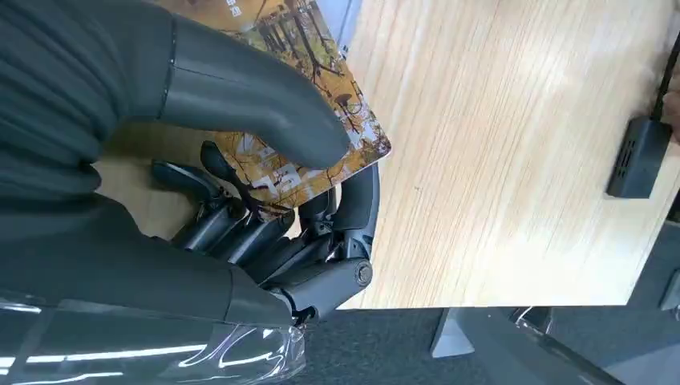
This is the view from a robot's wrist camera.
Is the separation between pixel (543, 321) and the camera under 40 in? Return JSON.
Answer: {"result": false}
